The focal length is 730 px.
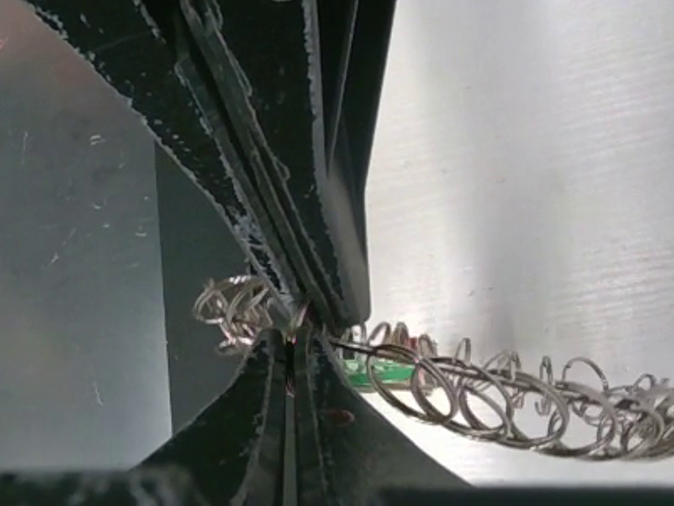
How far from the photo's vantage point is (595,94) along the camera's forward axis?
36.9 centimetres

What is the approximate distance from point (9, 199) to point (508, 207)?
1.202ft

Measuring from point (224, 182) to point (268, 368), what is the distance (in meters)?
0.039

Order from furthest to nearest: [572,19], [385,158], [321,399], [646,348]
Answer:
[385,158]
[572,19]
[646,348]
[321,399]

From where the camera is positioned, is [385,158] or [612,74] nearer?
[612,74]

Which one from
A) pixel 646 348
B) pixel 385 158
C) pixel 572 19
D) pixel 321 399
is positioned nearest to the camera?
pixel 321 399

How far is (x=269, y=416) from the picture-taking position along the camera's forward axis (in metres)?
0.096

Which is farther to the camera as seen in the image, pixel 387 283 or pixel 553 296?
pixel 387 283

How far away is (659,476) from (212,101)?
0.303 metres

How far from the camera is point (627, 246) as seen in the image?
35.5 cm

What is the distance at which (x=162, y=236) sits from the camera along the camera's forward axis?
469 millimetres

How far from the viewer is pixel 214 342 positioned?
0.445 metres

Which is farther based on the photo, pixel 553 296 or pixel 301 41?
pixel 553 296

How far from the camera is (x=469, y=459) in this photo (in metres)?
0.376

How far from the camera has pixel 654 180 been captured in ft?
1.158

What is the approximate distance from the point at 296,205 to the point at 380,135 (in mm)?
284

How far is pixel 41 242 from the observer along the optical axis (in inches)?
20.17

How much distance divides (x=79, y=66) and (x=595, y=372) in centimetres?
39.8

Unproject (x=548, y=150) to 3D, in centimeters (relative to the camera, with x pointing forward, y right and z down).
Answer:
(37.6, 10.7, -5.2)

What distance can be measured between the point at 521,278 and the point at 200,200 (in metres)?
0.205

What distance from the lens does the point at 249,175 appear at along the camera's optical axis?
5.30 inches

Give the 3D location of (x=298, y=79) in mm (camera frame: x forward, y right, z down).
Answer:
(122, -7, -29)

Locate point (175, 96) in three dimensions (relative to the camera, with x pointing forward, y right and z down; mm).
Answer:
(124, -28, -27)
